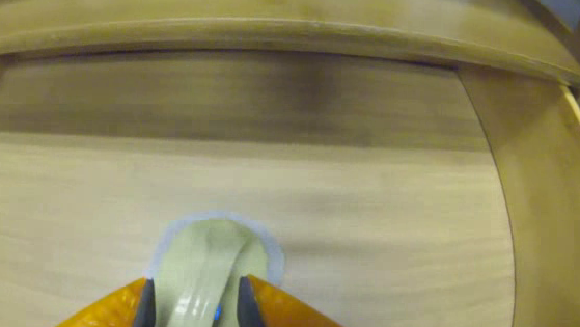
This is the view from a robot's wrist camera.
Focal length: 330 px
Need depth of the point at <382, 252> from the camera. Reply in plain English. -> The distance between the lens and the point at <382, 252> is 20.9 cm.
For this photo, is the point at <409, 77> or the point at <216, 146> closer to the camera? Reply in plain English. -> Looking at the point at <409, 77> and the point at <216, 146>, what sits nearer the lens is the point at <216, 146>.
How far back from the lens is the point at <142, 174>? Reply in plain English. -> The point at <142, 174> is at a depth of 21.6 cm.
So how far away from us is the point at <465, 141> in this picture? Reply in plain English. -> From the viewpoint of this photo, the point at <465, 141> is 27.2 cm away.
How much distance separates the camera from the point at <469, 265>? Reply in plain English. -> From the viewpoint of this photo, the point at <469, 265> is 21.1 cm away.
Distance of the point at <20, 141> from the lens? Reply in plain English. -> The point at <20, 141> sits 21.1 cm from the camera.
